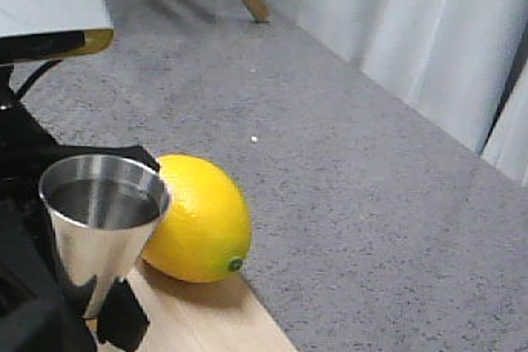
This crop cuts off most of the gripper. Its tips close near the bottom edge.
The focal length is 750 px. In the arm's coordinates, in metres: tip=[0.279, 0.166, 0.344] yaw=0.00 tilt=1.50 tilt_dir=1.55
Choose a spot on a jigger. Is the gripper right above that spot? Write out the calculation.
Jigger: at (106, 200)
Going straight down, the gripper lands: below the picture
Error right in the picture ≈ -0.063 m
Error up in the picture ≈ 0.169 m
Picture right, in the arm's axes = (cos(yaw), sin(yaw)) = (cos(0.00), sin(0.00)) = (1.000, 0.000)
Picture up, in the arm's axes = (-sin(yaw), cos(yaw)) = (0.000, 1.000)
Move = error right · picture right + error up · picture up = -0.063 · (1.000, 0.000) + 0.169 · (0.000, 1.000) = (-0.063, 0.169) m
Goal = tip + move = (0.279, 0.166) + (-0.063, 0.169) = (0.216, 0.335) m
Distance to move = √((-0.063)² + 0.169²) = 0.180 m
Lined up (within 0.02 m)? 0.180 ≥ 0.02, so no
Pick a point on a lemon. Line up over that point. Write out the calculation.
Lemon: at (198, 245)
Going straight down, the gripper lands: below the picture
Error right in the picture ≈ -0.025 m
Error up in the picture ≈ 0.249 m
Picture right, in the arm's axes = (cos(yaw), sin(yaw)) = (cos(0.00), sin(0.00)) = (1.000, 0.000)
Picture up, in the arm's axes = (-sin(yaw), cos(yaw)) = (0.000, 1.000)
Move = error right · picture right + error up · picture up = -0.025 · (1.000, 0.000) + 0.249 · (0.000, 1.000) = (-0.025, 0.249) m
Goal = tip + move = (0.279, 0.166) + (-0.025, 0.249) = (0.254, 0.415) m
Distance to move = √((-0.025)² + 0.249²) = 0.250 m
Lined up already (within 0.02 m)? 0.250 ≥ 0.02, so no
